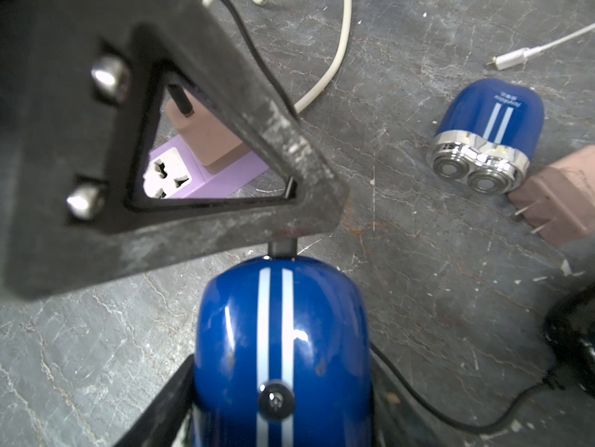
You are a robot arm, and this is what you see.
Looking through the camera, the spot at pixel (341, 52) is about 22.5 cm away.
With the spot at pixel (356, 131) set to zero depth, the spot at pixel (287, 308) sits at -13.7 cm.
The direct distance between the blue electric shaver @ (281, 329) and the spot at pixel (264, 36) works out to 27.1 cm.
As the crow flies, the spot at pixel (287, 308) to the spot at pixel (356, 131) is 17.3 cm.
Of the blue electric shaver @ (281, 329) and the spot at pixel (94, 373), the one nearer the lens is the blue electric shaver @ (281, 329).
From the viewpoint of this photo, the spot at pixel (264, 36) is 24.8 cm away.
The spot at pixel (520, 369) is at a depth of 15.3 cm.
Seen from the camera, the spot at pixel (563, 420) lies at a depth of 14.5 cm.
